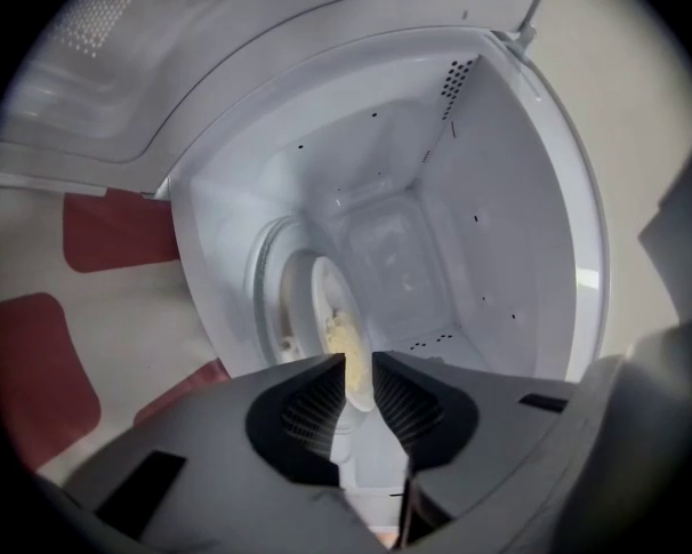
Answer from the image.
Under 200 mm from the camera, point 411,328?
No.
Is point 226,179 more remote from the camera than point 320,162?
No.
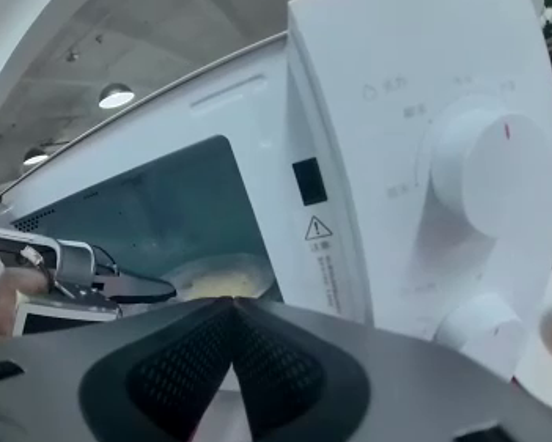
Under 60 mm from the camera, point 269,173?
No.
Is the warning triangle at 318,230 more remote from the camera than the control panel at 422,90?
Yes.
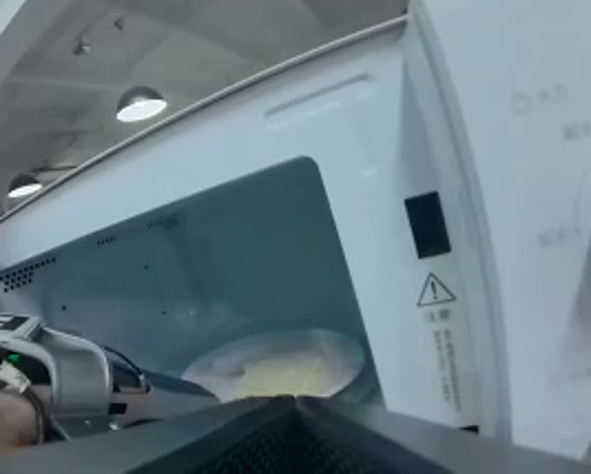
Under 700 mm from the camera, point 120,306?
Yes.
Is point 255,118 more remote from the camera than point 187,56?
No.
